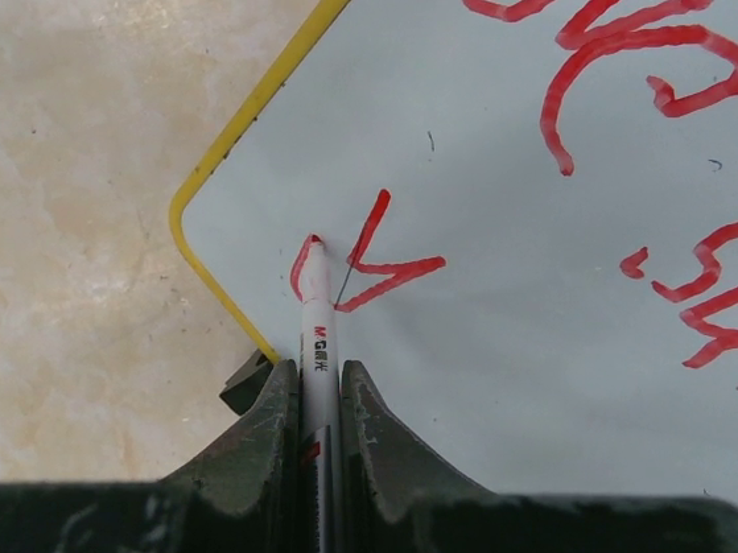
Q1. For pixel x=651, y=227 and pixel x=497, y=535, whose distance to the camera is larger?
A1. pixel x=651, y=227

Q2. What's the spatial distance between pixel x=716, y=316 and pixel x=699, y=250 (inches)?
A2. 0.7 inches

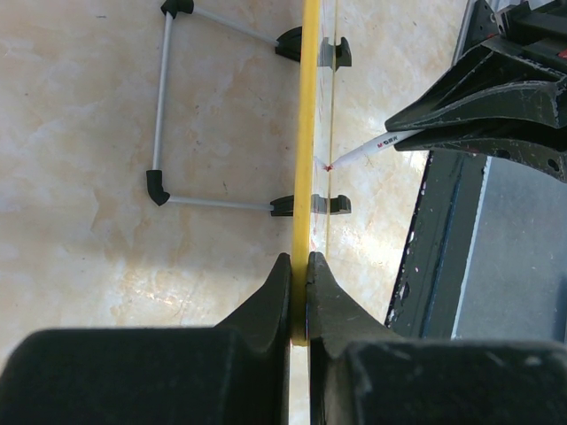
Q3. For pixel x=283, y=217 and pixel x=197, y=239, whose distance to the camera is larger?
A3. pixel x=283, y=217

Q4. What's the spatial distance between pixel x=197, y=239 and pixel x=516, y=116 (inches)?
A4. 9.0 inches

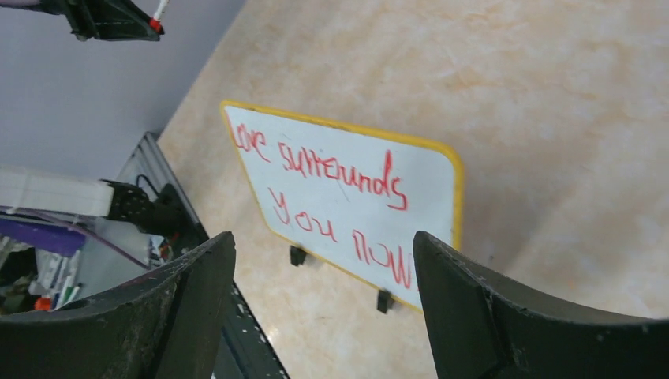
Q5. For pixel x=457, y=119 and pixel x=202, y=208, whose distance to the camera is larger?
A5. pixel x=202, y=208

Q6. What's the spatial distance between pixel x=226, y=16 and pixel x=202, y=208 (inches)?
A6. 18.5 inches

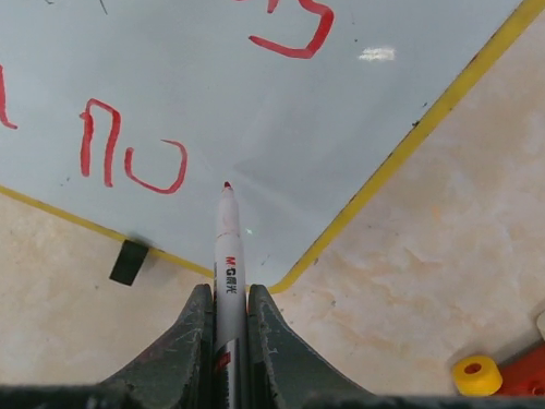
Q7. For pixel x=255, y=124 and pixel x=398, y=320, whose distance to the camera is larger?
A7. pixel x=398, y=320

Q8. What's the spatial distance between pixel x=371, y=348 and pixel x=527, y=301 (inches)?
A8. 4.3 inches

